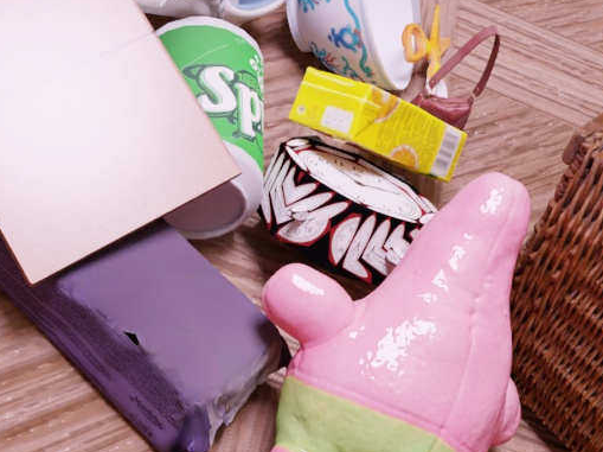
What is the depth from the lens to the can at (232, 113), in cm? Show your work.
Opposite edges: (209, 17), (216, 238)
Real size across the view ≈ 14.6 cm
Size in pixels = √((216 − 209)² + (238 − 17)²) = 221 px
Focal length ≈ 1090 px
Distance from the camera = focal length × real size ÷ size in pixels = 1090 × 14.6 ÷ 221 = 72.0 cm
